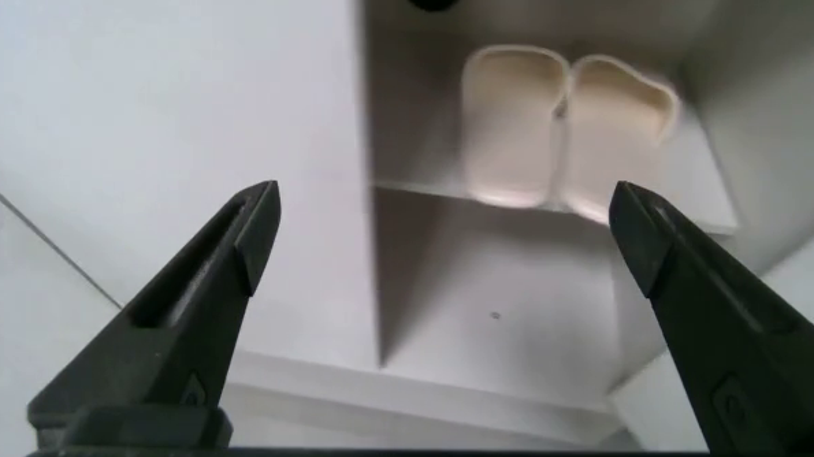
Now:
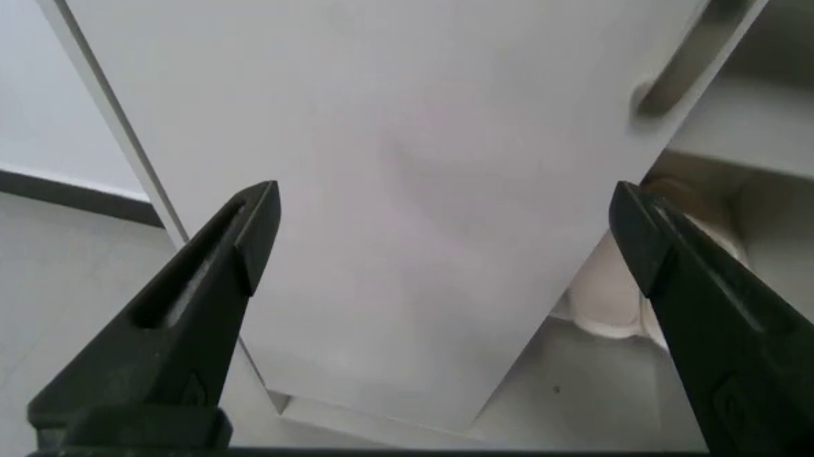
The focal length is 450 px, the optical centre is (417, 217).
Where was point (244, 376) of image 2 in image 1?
hidden
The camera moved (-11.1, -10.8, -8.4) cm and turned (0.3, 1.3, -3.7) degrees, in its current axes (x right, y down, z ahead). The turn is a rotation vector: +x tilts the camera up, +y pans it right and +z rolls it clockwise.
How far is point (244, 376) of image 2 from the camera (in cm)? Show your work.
In image 1: hidden, so can't triangulate
Estimated depth ≈ 69.2 cm
